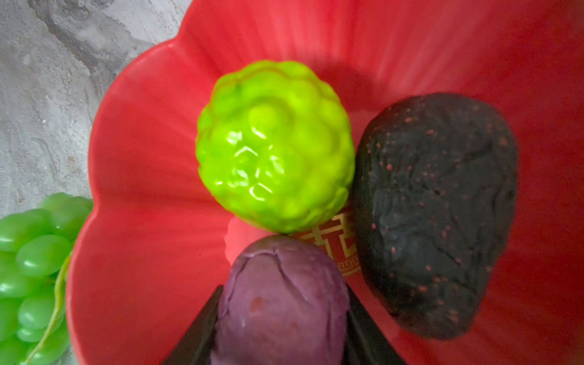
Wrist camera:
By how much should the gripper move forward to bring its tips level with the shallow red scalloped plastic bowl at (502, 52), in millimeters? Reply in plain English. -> The remaining forward travel before the fingers are even with the shallow red scalloped plastic bowl at (502, 52) is 36 mm.
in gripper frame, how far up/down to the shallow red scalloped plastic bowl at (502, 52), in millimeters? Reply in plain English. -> The up/down offset of the shallow red scalloped plastic bowl at (502, 52) from the tool axis, in the gripper's frame, is 93 mm up.
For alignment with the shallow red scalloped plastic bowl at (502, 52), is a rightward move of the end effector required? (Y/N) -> Y
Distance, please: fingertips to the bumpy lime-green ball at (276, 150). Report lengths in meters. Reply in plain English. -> The distance separating the bumpy lime-green ball at (276, 150) from the fingertips is 0.067 m.
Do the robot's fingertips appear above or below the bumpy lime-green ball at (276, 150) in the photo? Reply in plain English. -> In the photo, the robot's fingertips are below the bumpy lime-green ball at (276, 150).
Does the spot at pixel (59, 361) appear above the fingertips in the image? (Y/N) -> N.
